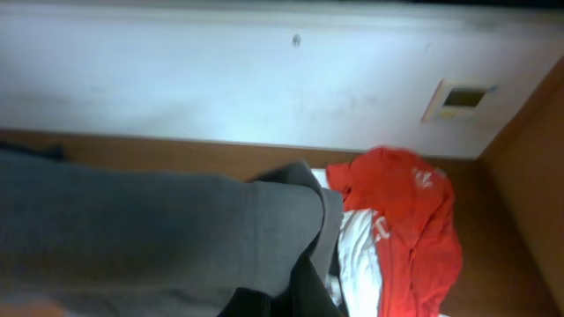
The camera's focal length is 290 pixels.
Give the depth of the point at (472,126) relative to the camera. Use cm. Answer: About 75.6 centimetres from the camera.
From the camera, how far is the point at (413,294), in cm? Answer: I'd estimate 55.5 centimetres.
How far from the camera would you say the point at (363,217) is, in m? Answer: Close to 0.682 metres.
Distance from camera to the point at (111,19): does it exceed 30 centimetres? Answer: yes
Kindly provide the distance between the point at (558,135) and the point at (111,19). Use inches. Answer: Around 39.3 inches, point to point.
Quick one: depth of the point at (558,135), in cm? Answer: I'd say 61.3 centimetres.
